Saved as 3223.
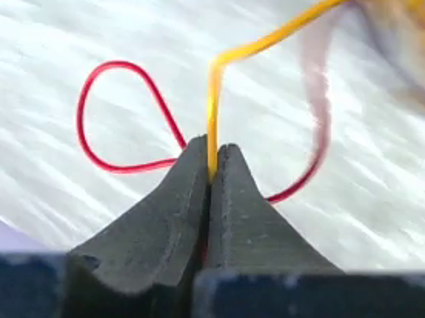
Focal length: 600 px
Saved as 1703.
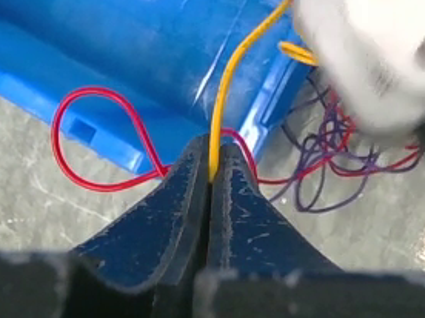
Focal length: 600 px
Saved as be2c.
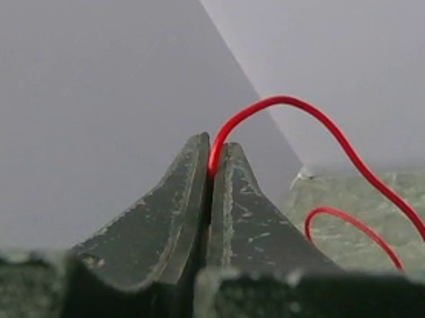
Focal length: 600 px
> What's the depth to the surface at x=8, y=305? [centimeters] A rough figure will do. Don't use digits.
three centimetres
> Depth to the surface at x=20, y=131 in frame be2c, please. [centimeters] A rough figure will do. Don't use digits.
eighty-one centimetres
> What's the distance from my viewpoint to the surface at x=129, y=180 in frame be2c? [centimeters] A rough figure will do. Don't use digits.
ninety-three centimetres
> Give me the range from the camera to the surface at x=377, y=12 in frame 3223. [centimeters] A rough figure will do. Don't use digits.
seventeen centimetres
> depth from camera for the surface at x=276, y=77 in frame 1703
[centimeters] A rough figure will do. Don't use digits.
thirty centimetres
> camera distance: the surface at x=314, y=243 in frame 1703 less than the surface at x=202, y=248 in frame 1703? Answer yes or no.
no
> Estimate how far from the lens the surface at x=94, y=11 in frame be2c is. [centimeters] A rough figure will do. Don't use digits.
ninety centimetres
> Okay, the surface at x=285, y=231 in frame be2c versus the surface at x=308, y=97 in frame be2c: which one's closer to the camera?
the surface at x=285, y=231 in frame be2c
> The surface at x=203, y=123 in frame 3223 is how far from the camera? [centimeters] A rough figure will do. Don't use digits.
twenty-five centimetres
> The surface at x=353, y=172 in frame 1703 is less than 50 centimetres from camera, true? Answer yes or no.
yes
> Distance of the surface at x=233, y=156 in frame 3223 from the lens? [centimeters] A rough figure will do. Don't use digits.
thirteen centimetres
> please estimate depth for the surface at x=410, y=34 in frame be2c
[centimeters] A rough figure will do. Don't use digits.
ninety centimetres
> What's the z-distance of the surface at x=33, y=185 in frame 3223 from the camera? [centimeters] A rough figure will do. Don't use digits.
thirty-nine centimetres
